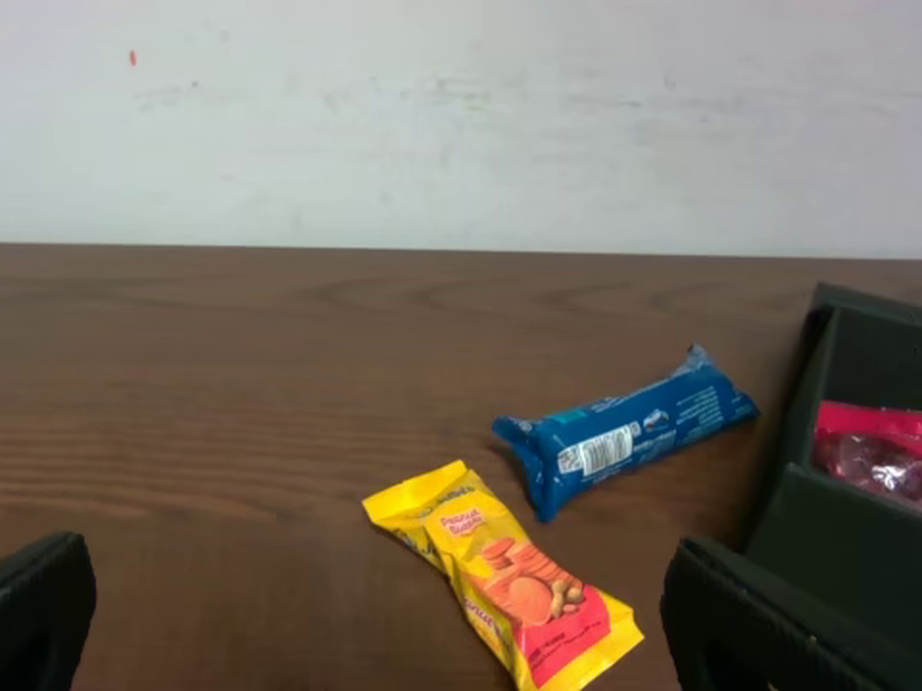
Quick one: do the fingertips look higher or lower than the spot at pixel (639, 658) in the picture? Higher.
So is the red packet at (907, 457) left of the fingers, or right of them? Right.
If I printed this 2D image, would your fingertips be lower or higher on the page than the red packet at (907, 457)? Lower.
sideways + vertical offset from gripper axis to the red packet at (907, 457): 10.0 inches right; 4.1 inches down.
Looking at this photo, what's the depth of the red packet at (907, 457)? About 11.6 inches.
